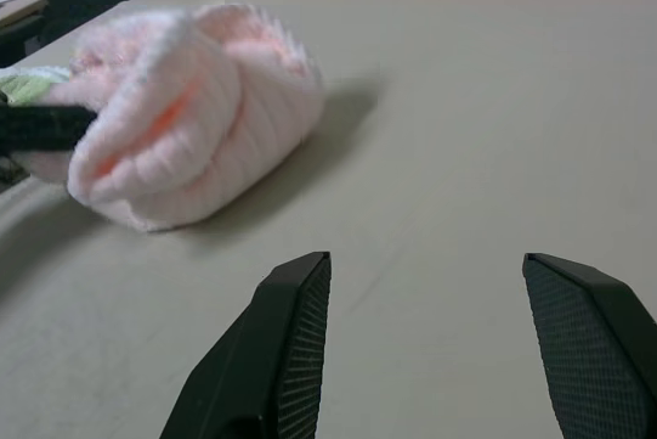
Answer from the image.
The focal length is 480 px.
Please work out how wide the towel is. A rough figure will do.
Around 6 in, I'd say.
